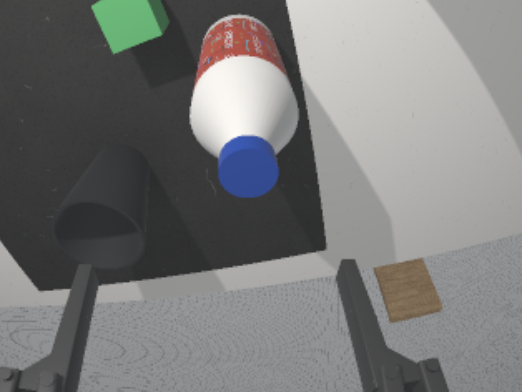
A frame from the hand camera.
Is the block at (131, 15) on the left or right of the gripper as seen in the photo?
left
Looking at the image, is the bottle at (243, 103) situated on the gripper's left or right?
right
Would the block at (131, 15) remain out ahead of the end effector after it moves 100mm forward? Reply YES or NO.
YES.
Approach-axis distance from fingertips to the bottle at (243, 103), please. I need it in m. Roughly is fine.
0.10
